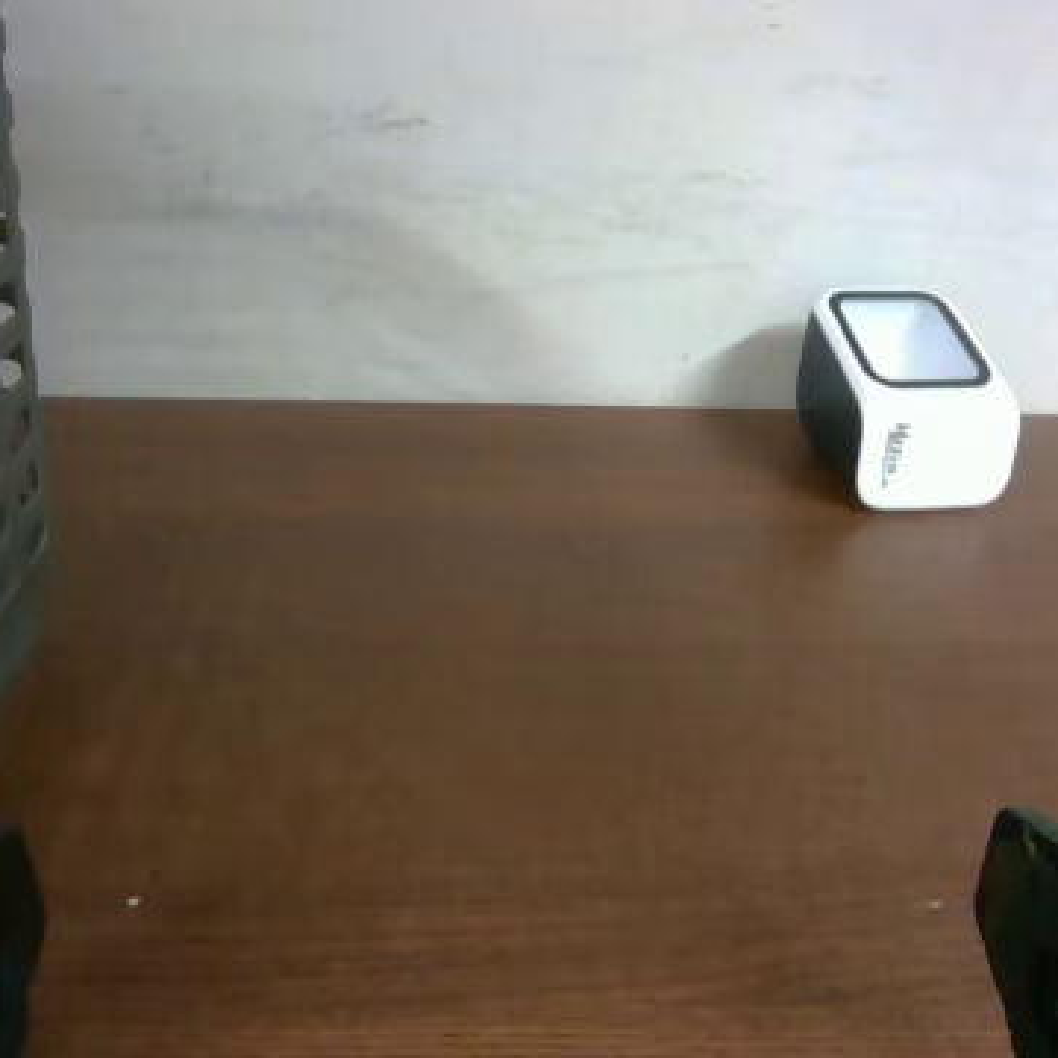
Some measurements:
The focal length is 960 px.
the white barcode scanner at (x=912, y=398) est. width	122 millimetres
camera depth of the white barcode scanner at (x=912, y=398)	501 millimetres
